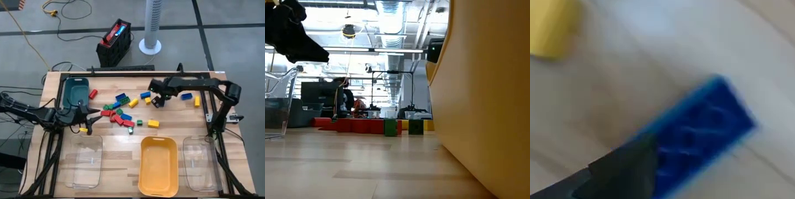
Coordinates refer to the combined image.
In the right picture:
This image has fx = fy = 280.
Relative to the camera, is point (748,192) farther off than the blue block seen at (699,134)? yep
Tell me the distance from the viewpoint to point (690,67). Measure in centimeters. 15.1 centimeters
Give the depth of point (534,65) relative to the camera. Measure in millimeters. 148 millimeters
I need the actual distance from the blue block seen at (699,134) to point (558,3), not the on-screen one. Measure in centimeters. 8.0 centimeters
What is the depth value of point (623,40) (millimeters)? 148 millimeters
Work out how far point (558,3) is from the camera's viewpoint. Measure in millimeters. 117 millimeters
